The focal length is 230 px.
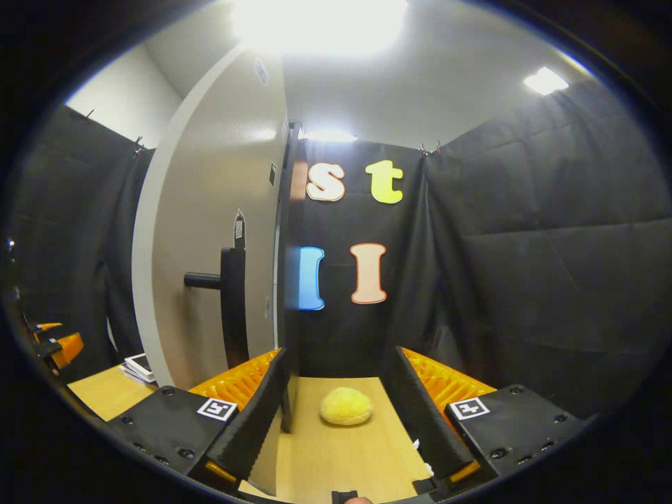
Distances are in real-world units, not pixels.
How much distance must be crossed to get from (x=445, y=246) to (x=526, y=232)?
0.397 m

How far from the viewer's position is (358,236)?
3.196 ft

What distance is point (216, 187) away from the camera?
0.168 meters

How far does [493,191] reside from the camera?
23.69 inches

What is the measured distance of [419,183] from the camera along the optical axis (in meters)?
1.042

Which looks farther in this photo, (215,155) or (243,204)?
(243,204)

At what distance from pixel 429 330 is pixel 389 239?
1.678ft

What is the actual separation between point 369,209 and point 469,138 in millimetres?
603

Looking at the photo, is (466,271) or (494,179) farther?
(466,271)

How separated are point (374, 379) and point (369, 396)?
0.489 feet

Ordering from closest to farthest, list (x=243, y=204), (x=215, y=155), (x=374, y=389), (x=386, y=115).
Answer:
1. (x=215, y=155)
2. (x=243, y=204)
3. (x=374, y=389)
4. (x=386, y=115)

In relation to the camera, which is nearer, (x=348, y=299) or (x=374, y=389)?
(x=374, y=389)

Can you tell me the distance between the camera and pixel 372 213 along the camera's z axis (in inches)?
39.22

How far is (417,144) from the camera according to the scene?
115.7 centimetres

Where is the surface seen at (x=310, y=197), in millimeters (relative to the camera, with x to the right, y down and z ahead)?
(-115, -276, 975)

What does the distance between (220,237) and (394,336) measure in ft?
3.099

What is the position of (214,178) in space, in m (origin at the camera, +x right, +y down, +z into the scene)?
(-0.103, -0.072, 0.161)

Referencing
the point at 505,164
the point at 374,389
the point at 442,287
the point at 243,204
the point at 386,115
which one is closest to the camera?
the point at 243,204

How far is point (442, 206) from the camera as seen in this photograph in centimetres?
88.7

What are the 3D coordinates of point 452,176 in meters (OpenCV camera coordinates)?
(0.500, -0.376, 0.823)

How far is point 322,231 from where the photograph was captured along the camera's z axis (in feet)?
3.146

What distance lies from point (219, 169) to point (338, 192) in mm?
864

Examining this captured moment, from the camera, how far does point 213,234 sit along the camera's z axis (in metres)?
0.173
